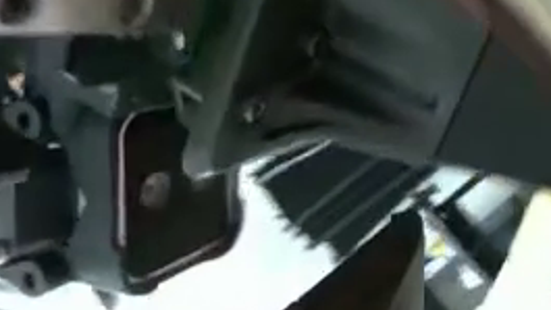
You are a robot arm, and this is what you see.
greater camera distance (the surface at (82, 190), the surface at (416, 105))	the surface at (82, 190)
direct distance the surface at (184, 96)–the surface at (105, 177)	4.1 cm
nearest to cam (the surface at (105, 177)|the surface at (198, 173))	the surface at (198, 173)
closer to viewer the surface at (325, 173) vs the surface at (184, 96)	the surface at (184, 96)
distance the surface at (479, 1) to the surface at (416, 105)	2.3 cm
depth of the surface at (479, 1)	11.7 cm
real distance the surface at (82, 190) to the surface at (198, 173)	4.7 cm
